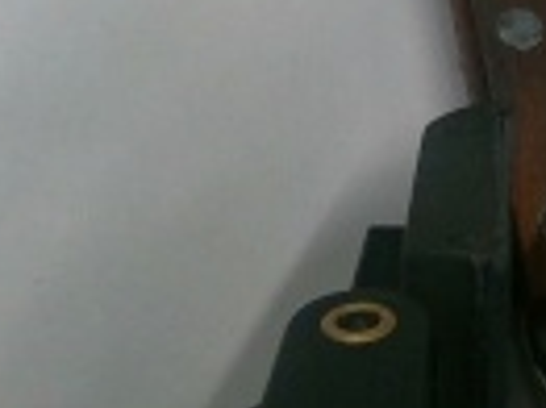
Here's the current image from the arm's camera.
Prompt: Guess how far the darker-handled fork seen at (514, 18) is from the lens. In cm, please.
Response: 9.9 centimetres.

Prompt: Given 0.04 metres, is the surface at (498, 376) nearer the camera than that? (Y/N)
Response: N.

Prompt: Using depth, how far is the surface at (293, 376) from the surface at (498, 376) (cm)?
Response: 1.8 centimetres.

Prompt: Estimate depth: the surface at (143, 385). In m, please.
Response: 0.114 metres.

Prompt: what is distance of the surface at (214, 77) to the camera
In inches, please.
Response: 5.0 inches.

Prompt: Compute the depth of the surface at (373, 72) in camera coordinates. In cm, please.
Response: 12.4 centimetres.

